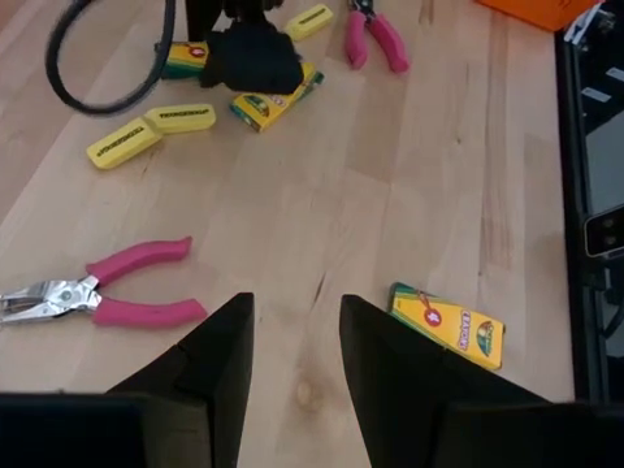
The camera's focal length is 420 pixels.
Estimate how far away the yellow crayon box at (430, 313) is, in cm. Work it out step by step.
Physical size: about 10.2 cm
Opposite edges: (391, 294), (502, 349)
Size in the image = sqrt((502 - 391)^2 + (349 - 294)^2) = 124 px
Distance = focal length * physical size / size in the image = 420 * 10.2 / 124 = 34.5 cm
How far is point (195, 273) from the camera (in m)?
0.32
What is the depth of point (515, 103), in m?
0.49
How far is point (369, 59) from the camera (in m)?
0.46
